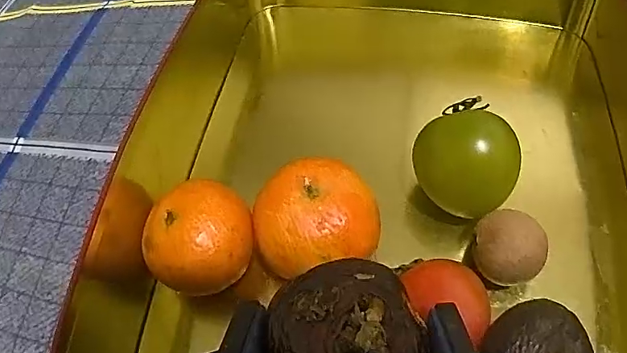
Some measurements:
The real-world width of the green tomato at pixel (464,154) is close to 0.036 m.
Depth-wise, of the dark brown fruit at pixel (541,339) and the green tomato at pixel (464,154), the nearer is the dark brown fruit.
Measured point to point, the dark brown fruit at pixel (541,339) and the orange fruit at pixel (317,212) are 0.073 m apart.
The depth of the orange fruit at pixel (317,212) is 0.143 m.
